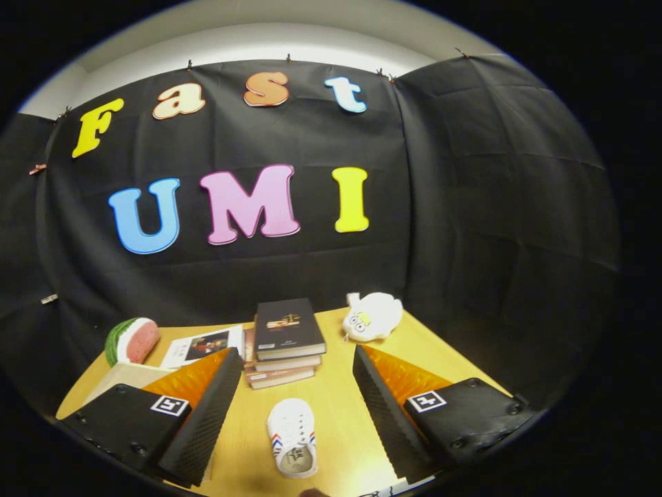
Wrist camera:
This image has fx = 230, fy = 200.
[request] From where this photo was taken, how far away is the smooth wooden table located at (338,407)? Use m. Digits only.
[reply] 0.366
[request] Quick one: depth of pixel (304,390)? Use m. Digits only.
[reply] 0.428
[request] Can you measure pixel (387,98) to the smooth wooden table located at (338,407)? Use m. Digits only.
[reply] 1.439
[request] Please tell me whether pixel (319,286) or pixel (227,151) is farther from the camera.
[reply] pixel (319,286)
[request] So how far away from us is pixel (414,154) in this picture? Use m. Digits only.
[reply] 0.979
[request] How far is pixel (414,154) located from pixel (397,366)? Use m. Digits only.
[reply] 1.124
[request] Give me the depth of pixel (387,98). Use m. Digits only.
[reply] 0.921
[request] Estimate how far pixel (227,151) lies from pixel (474,167) in the physical scene. Use m. Digits only.
[reply] 0.983
